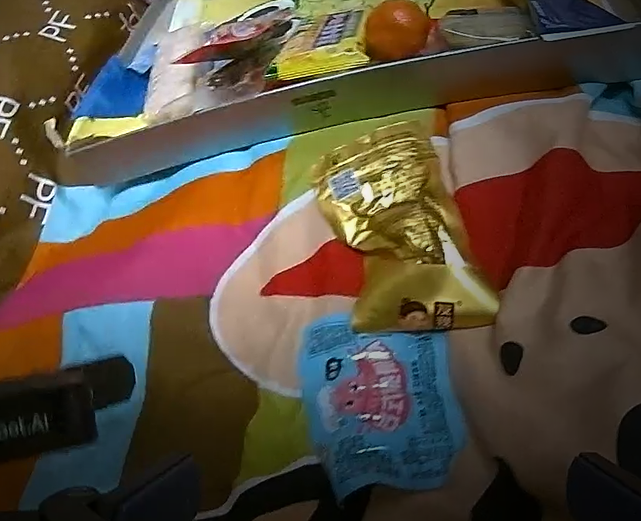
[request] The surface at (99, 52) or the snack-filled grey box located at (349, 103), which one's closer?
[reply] the snack-filled grey box located at (349, 103)
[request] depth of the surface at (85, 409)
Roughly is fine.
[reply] 15 centimetres
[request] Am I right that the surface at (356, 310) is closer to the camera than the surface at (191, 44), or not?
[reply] yes
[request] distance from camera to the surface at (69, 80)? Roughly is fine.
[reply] 41 centimetres
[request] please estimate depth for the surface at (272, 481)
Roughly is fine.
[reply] 22 centimetres
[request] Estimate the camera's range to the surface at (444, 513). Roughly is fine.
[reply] 18 centimetres
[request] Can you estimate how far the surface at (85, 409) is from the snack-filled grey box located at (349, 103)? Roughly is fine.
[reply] 20 centimetres
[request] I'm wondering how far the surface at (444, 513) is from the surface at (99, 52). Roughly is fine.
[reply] 43 centimetres
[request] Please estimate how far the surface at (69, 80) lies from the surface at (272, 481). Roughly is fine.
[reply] 35 centimetres
